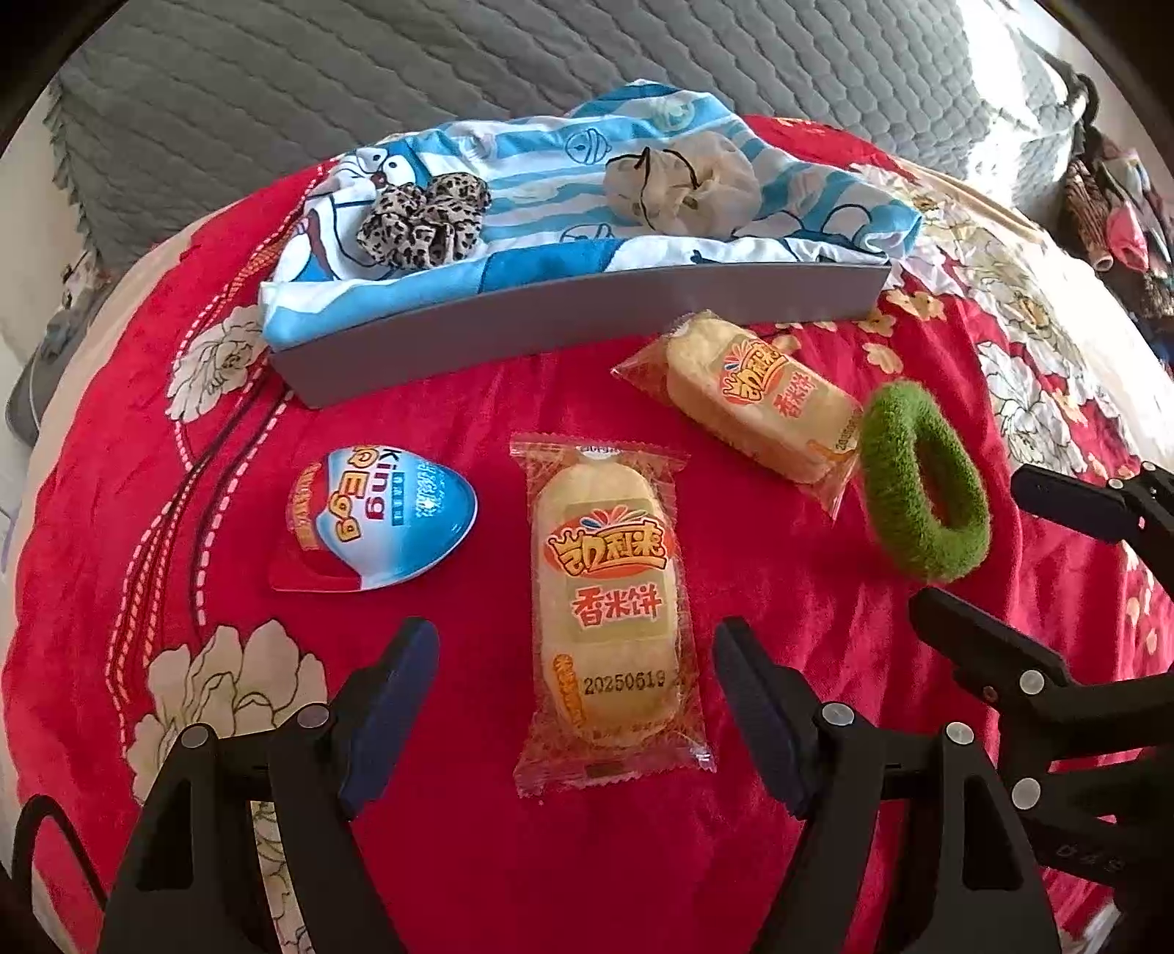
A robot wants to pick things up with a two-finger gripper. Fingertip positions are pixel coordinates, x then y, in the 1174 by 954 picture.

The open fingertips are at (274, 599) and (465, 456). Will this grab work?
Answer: Yes

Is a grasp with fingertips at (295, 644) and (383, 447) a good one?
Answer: Yes

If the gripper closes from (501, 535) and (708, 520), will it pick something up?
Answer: Yes

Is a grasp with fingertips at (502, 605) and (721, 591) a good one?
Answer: Yes

